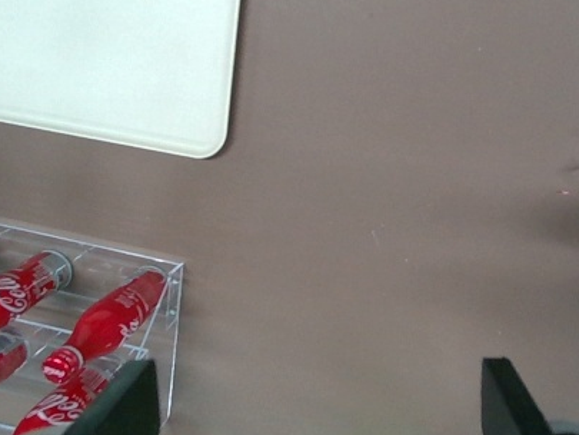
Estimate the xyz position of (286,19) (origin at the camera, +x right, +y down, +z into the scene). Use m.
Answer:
(-0.004, -0.203, 0.571)

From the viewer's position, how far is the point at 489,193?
58.5 centimetres

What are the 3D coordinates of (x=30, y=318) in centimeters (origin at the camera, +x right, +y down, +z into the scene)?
(-30.5, 11.8, 73.9)

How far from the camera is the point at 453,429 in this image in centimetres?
67.9

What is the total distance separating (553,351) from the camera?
0.626m

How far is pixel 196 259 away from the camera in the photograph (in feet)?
2.237

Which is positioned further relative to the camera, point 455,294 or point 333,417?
point 333,417

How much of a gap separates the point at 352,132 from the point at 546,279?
26.8 cm

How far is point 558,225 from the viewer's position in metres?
0.580

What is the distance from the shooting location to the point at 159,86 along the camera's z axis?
2.032 feet

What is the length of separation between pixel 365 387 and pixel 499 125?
0.343 meters

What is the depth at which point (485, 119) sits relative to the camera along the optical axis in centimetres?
56.2

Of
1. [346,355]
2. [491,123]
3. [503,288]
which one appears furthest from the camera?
[346,355]

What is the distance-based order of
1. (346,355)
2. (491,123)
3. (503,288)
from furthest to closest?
(346,355), (503,288), (491,123)

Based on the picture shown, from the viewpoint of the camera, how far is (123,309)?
0.593 metres

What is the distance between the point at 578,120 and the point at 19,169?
618mm

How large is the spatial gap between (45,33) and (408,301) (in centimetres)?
49.0

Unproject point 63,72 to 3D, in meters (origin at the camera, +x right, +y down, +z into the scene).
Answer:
(-0.242, -0.158, 0.638)

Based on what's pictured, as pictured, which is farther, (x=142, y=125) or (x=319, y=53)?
(x=142, y=125)

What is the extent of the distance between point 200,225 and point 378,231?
0.664ft

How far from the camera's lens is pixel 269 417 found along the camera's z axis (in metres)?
0.722

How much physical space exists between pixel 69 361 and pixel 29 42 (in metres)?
0.338
